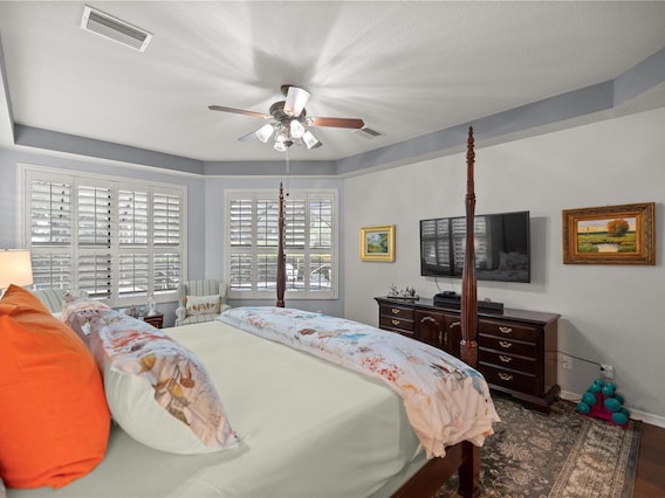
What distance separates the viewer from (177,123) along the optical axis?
3512mm

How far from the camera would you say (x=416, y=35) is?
207cm

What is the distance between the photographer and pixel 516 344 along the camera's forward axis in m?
2.96

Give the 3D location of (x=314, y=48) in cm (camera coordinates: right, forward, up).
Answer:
(-12, 220, 130)

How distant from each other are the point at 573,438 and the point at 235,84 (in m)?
3.69

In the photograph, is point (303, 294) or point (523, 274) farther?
point (303, 294)

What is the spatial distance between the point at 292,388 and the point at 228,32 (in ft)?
6.70

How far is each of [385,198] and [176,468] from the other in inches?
160

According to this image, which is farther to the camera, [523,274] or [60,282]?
[60,282]

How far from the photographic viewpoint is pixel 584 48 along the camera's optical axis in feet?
7.33

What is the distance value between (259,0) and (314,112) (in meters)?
1.43

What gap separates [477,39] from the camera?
6.94 ft

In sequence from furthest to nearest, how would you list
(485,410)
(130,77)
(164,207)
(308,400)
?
(164,207)
(130,77)
(485,410)
(308,400)

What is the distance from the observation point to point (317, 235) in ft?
17.0

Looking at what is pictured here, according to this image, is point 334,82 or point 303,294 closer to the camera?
point 334,82

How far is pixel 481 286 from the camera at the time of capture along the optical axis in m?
3.73

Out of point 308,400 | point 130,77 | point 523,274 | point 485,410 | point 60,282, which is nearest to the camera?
point 308,400

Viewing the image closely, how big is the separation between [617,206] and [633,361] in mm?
1289

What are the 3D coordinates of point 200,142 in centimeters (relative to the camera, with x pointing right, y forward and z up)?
(-159, 413, 130)

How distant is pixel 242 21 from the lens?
1953 mm

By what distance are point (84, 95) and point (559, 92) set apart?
3985 mm

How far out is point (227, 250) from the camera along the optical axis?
16.9 ft

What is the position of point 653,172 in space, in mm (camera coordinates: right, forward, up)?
(2559, 2688, 610)
